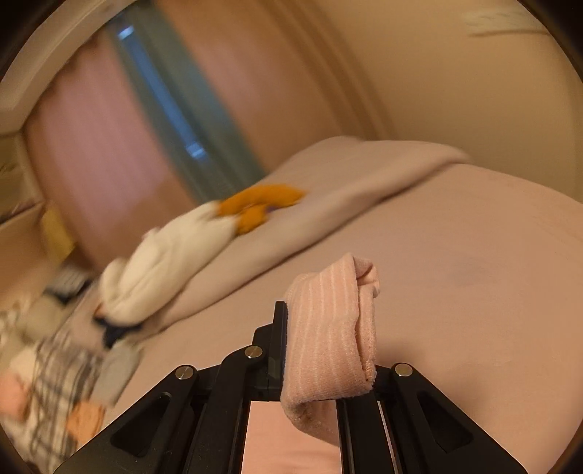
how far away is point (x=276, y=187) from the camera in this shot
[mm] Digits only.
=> 820
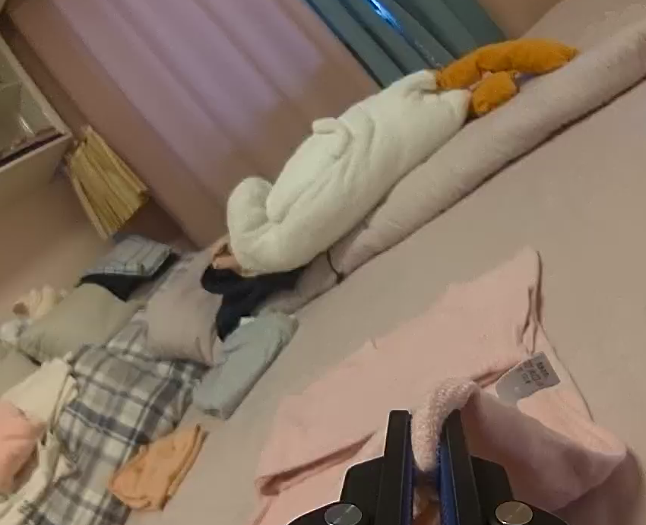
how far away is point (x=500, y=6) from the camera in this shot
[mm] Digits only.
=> 1238
